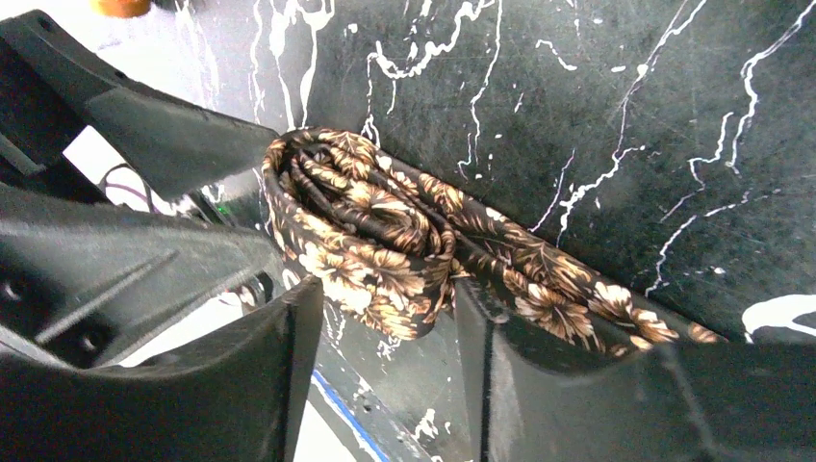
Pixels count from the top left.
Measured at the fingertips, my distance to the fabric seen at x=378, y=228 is 2.0 centimeters.
